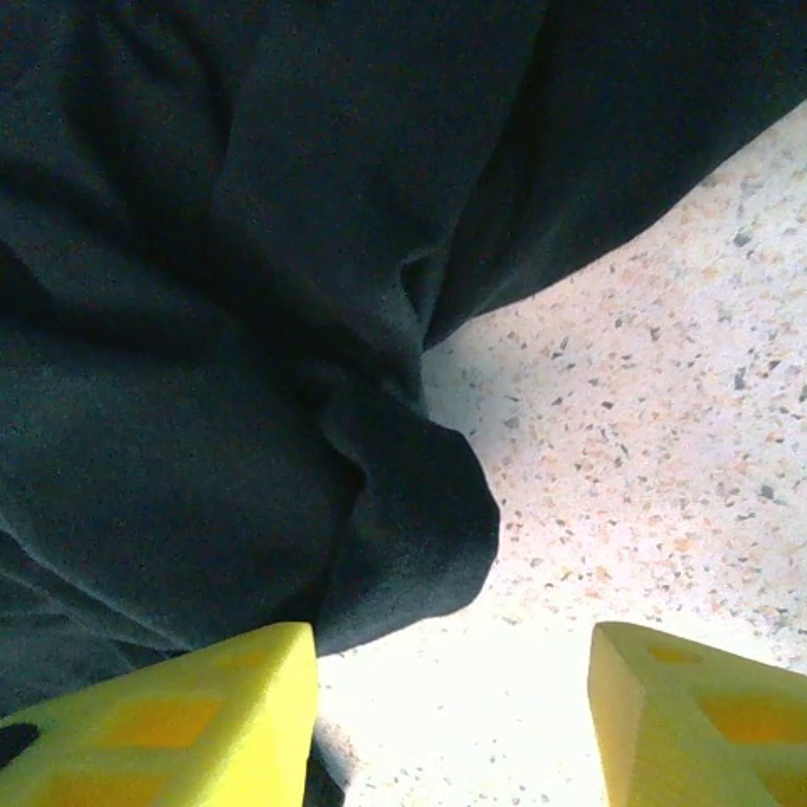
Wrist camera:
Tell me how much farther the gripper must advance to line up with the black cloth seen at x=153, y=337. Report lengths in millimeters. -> 86
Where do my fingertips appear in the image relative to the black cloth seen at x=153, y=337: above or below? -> below
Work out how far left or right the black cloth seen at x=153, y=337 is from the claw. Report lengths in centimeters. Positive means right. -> -7.3
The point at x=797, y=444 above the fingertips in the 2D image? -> yes
